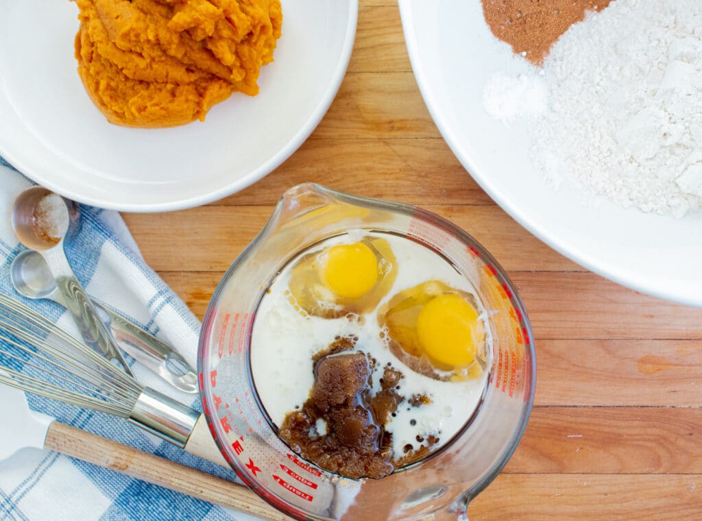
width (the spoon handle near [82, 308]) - 1.3 centimeters.
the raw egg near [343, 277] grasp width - 3.8 centimeters.
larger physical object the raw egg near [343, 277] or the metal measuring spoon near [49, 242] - The metal measuring spoon.
